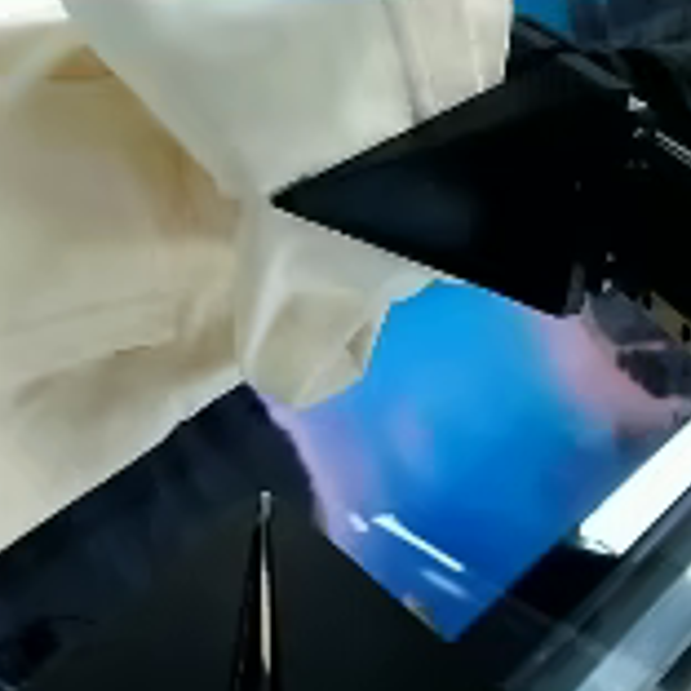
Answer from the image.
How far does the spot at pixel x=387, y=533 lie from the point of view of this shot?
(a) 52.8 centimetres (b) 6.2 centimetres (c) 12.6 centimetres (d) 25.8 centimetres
a
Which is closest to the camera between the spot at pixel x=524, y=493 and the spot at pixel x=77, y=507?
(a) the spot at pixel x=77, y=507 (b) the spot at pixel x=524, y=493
a
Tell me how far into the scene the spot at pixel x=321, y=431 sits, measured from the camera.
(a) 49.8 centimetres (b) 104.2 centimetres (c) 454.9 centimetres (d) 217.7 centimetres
a
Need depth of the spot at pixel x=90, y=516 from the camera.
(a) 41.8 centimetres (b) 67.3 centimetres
a
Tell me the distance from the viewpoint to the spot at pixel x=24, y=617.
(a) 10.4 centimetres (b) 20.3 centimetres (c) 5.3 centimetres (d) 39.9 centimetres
d
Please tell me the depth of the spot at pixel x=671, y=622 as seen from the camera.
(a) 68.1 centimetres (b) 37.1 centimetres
a
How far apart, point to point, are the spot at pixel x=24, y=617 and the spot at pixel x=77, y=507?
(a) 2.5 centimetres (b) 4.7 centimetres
b
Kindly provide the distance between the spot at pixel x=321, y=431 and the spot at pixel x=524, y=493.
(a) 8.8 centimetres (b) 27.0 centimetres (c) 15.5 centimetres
c
